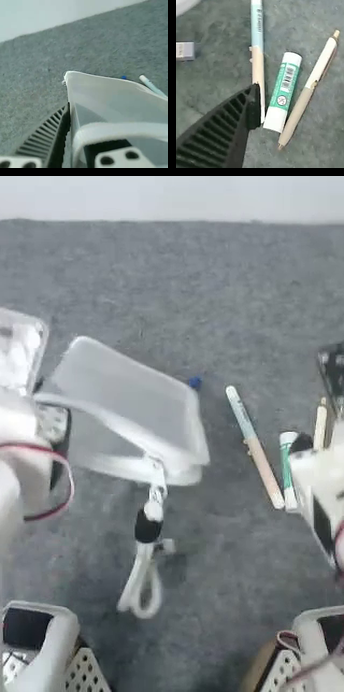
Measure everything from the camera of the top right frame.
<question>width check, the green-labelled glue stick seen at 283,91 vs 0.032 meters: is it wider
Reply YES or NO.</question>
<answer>NO.</answer>
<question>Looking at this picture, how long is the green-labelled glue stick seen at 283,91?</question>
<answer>0.084 meters.</answer>
